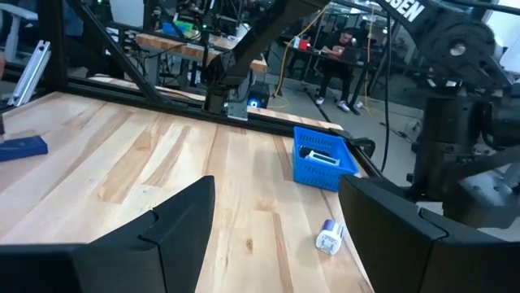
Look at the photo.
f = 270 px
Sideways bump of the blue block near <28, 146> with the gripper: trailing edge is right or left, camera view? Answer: Right.
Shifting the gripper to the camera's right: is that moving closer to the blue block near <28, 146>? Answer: No.
